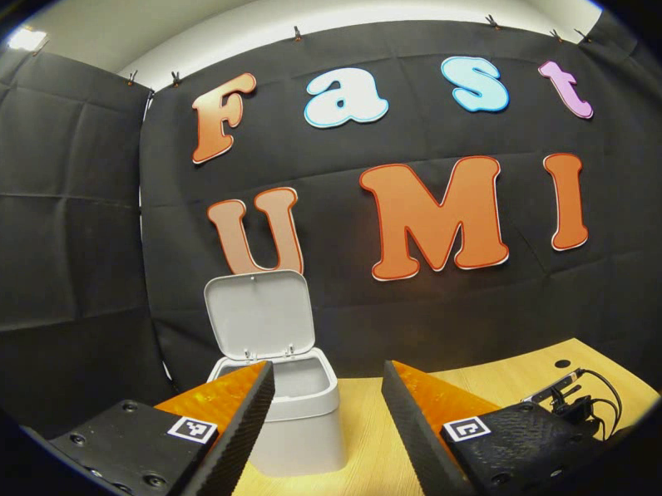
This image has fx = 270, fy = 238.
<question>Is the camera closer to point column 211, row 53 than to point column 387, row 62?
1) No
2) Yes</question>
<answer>1) No</answer>
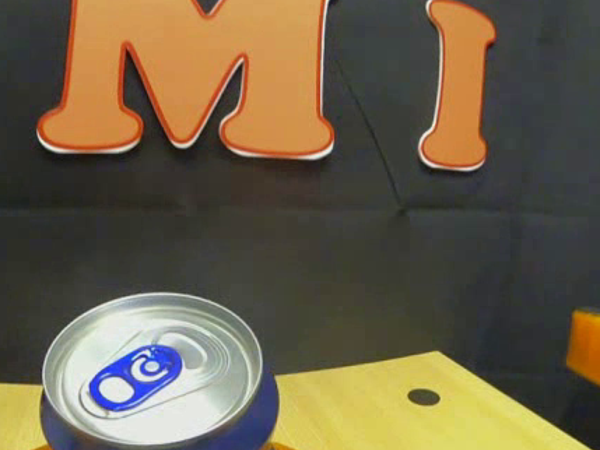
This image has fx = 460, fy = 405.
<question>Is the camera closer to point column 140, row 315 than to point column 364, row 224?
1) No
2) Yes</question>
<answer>2) Yes</answer>
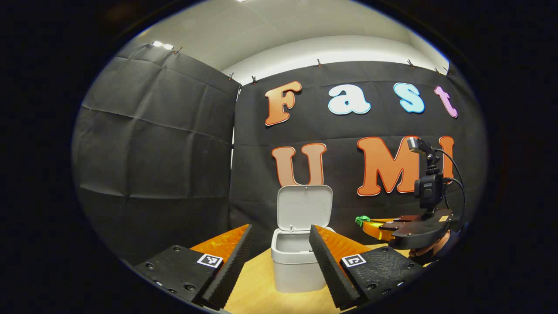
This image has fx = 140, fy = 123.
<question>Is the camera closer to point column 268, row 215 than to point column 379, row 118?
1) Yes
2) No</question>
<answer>2) No</answer>
